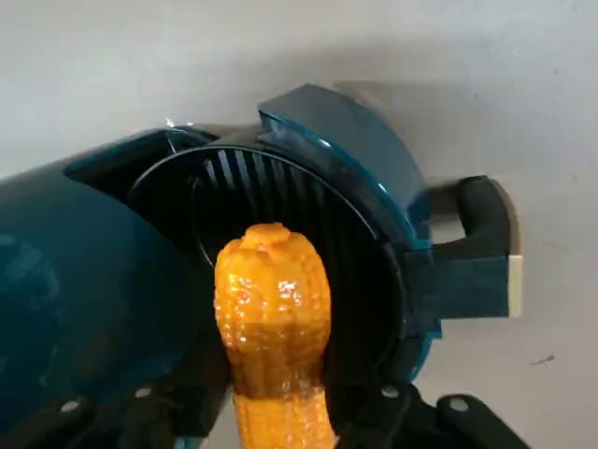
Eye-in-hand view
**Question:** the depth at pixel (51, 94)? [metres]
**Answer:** Roughly 0.352 m.

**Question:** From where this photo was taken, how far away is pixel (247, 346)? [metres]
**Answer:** Roughly 0.120 m.

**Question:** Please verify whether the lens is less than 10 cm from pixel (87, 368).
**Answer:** Nope.

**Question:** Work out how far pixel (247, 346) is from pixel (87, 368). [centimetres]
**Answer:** Roughly 7.8 cm.

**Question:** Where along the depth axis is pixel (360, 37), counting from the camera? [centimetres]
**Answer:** Roughly 24.9 cm.

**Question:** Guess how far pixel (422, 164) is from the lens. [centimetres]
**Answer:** Roughly 27.3 cm.

